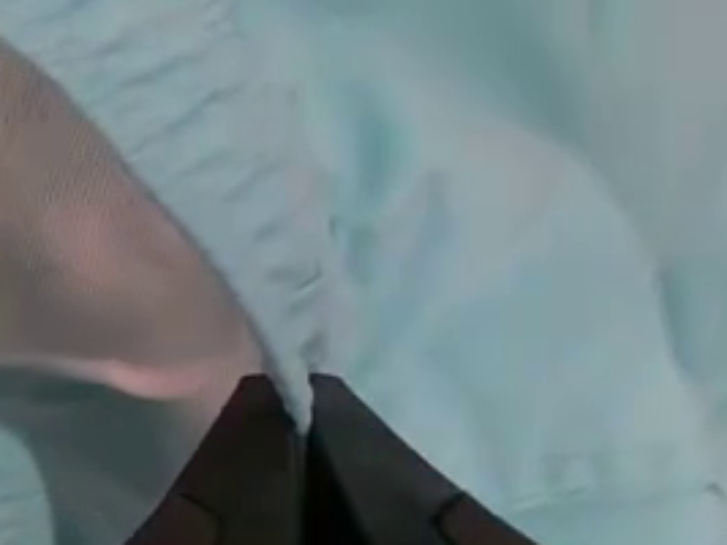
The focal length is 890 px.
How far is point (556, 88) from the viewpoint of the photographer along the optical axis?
0.225 meters

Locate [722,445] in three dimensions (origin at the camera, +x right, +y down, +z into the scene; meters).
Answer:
(0.094, 0.046, 0.257)

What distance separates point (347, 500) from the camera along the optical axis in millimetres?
76

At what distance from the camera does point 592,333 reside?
22.8cm

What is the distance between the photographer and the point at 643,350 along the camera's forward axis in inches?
9.31

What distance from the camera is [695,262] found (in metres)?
0.252

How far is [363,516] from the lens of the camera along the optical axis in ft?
0.237

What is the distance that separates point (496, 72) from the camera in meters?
0.217

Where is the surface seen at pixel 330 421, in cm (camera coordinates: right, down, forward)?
(-0.4, 1.5, 9.1)

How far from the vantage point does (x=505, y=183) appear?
0.689ft

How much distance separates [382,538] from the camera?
0.226 ft
